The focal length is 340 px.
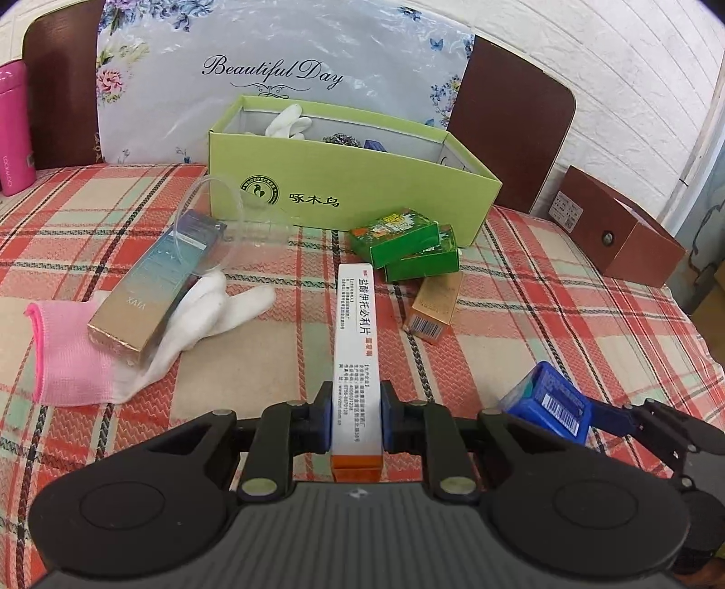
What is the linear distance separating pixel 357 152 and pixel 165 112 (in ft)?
0.928

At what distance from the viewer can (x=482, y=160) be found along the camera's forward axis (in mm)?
451

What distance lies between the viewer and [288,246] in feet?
0.954

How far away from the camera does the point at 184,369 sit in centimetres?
18.8

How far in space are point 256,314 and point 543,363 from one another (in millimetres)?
186

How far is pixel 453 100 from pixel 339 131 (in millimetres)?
162

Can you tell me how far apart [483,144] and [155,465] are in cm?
51.7

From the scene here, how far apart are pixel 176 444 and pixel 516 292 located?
347 mm

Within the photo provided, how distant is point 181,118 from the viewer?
1.118 ft

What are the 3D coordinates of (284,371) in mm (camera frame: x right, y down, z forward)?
(-45, 41, 205)

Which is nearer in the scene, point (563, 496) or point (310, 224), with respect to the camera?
point (563, 496)

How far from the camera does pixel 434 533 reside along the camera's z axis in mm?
47

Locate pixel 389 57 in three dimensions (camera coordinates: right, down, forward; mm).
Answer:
(39, -307, 330)

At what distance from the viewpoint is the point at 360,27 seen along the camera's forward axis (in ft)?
0.981

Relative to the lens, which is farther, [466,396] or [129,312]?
[466,396]

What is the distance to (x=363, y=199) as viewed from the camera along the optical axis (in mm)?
300

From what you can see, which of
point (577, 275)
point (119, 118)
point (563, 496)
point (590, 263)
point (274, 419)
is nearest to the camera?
point (563, 496)

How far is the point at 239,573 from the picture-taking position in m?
0.036

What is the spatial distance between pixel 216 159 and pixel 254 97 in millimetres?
160

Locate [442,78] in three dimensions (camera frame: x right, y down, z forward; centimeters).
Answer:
(11.0, -29.7, 35.6)

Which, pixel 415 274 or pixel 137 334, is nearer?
pixel 137 334

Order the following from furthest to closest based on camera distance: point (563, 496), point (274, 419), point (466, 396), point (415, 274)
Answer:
1. point (415, 274)
2. point (466, 396)
3. point (274, 419)
4. point (563, 496)

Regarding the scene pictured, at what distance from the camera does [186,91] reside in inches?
12.47
